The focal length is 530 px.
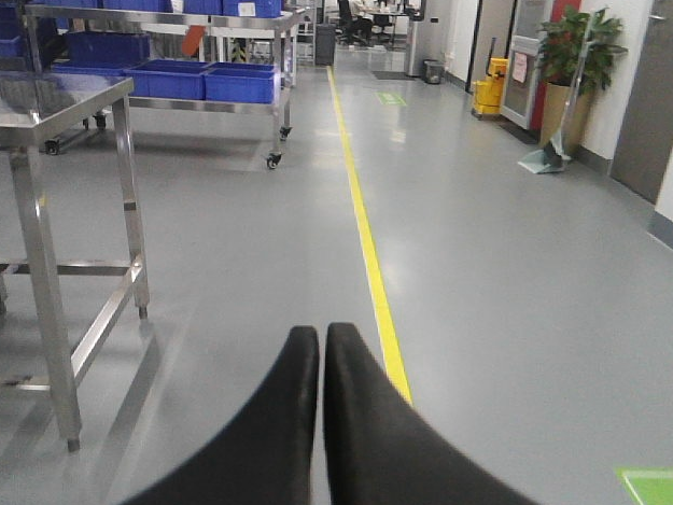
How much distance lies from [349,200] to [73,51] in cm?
203.8

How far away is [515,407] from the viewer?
150.0 cm

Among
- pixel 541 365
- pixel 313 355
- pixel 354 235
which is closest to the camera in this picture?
pixel 313 355

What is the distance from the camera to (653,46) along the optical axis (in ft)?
10.041

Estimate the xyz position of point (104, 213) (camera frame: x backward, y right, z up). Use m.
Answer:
(-2.487, -1.087, 0.182)

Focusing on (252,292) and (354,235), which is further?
(354,235)

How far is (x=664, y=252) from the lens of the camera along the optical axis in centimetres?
248.5

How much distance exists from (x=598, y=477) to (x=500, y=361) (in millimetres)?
438

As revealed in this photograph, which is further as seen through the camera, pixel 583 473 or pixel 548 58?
pixel 548 58

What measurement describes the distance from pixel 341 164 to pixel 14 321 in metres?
2.144

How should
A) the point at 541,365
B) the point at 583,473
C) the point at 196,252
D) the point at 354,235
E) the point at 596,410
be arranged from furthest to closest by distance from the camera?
1. the point at 354,235
2. the point at 196,252
3. the point at 541,365
4. the point at 596,410
5. the point at 583,473

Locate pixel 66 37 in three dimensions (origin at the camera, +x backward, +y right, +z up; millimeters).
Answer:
(-3278, -1696, 1353)

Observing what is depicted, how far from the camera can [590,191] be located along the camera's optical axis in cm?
321.0

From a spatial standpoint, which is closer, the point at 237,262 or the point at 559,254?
the point at 237,262

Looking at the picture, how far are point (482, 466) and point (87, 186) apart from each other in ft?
7.764

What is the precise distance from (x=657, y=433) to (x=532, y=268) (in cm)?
90.7

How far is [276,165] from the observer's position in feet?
10.747

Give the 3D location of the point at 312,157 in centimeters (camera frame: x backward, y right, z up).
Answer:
(-347.5, -15.5, 62.3)

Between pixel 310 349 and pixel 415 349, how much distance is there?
5.401 feet

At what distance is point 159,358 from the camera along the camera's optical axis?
1.585 metres

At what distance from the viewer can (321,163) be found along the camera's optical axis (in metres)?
3.388

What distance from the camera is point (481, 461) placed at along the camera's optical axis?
52.17 inches

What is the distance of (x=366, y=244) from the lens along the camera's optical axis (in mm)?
2360
